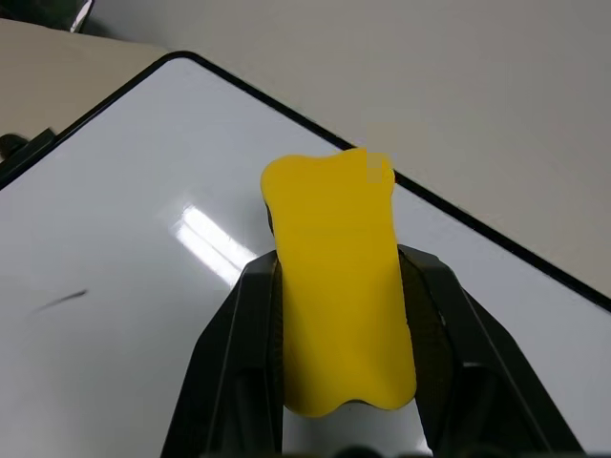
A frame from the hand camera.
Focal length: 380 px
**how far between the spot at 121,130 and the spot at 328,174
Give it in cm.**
9.9

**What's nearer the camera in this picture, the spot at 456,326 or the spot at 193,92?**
spot at 456,326

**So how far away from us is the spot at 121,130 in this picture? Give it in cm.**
15.3

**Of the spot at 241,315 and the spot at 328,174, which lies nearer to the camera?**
spot at 241,315

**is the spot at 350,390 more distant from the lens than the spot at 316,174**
Nope.

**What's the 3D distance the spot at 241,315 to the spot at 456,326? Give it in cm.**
3.9

